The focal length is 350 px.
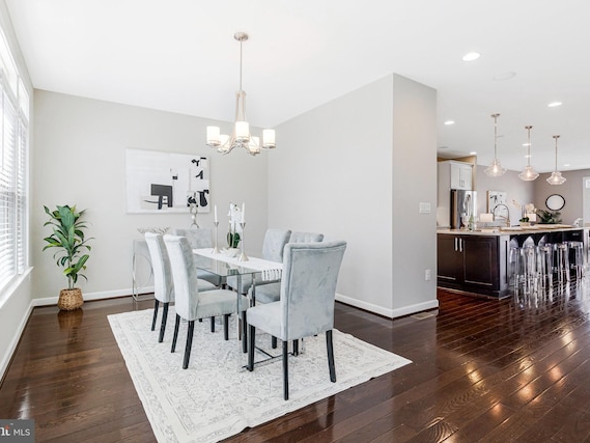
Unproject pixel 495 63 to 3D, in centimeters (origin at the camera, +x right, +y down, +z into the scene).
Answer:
(206, -163, 365)

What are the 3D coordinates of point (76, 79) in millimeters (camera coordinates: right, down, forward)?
(-2539, -1648, 4102)

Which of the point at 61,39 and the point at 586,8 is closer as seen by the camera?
the point at 586,8

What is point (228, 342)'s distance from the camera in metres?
3.13

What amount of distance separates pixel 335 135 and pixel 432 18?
6.80 feet

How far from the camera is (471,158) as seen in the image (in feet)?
29.7

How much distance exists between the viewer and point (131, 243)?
5032 millimetres

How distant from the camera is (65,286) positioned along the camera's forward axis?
4577 mm

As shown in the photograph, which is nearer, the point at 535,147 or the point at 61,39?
the point at 61,39

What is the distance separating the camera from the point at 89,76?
402cm

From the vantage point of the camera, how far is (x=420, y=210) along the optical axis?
4.20 metres

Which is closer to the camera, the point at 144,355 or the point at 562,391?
the point at 562,391

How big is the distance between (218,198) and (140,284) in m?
1.75

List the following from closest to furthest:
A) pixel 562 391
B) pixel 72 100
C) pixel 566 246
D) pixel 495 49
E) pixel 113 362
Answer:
pixel 562 391
pixel 113 362
pixel 495 49
pixel 72 100
pixel 566 246

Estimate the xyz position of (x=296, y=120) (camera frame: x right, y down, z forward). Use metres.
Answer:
(0.02, -1.60, 5.62)

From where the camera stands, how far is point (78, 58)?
358 centimetres

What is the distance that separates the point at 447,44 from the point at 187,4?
228 cm

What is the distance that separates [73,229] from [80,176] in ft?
2.63

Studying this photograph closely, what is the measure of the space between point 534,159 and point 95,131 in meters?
10.3

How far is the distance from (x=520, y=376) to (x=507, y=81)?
3291 mm

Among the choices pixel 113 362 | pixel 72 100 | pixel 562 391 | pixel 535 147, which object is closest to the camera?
pixel 562 391

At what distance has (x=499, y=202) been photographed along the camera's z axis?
10.7 metres

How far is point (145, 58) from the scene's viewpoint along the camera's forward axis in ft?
11.8
